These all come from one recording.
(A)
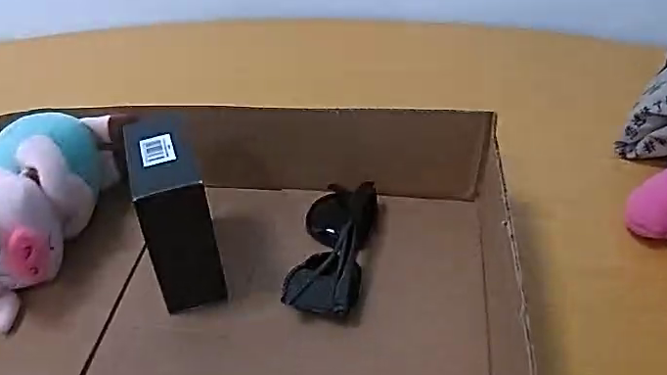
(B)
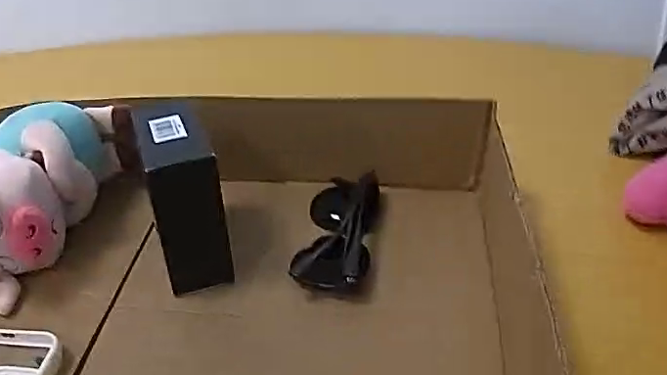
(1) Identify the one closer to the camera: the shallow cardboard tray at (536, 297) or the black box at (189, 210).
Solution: The shallow cardboard tray.
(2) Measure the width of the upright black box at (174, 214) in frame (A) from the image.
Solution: 43 mm.
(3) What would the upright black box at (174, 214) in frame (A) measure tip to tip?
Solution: 139 mm.
